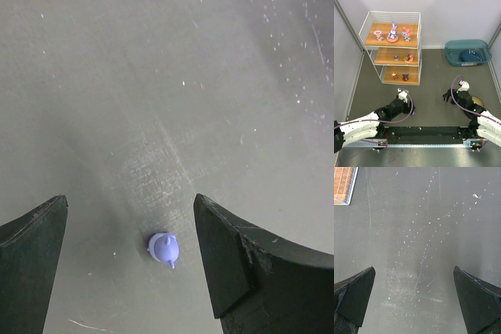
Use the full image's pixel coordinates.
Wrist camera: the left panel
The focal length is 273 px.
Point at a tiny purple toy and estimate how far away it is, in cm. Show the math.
Location: (165, 247)
Edge pixels: (158, 261), (171, 233)
Size in the image = √((171 - 158)² + (261 - 233)²) = 31 px
Actual size ≈ 2.1 cm
Distance = focal length × actual size / size in the image = 273 × 2.1 / 31 = 18.5 cm
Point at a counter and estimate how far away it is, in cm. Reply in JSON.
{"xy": [110, 83], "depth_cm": 20.4}
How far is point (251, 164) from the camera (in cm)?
22.5
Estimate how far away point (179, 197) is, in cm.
20.7
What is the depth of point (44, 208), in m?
0.123
